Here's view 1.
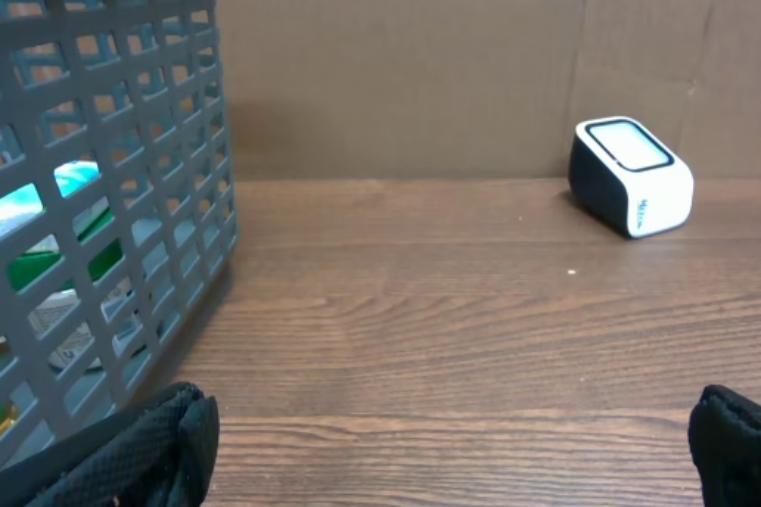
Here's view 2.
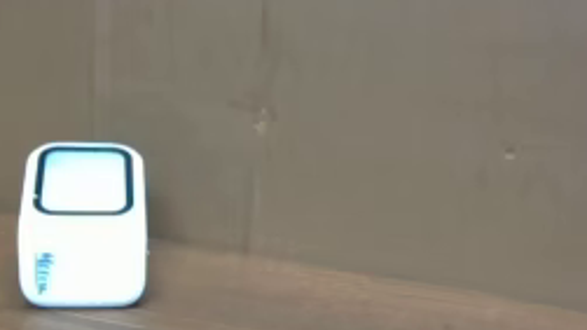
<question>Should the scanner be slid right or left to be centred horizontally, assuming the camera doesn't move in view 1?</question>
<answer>left</answer>
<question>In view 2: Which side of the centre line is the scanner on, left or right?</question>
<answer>left</answer>
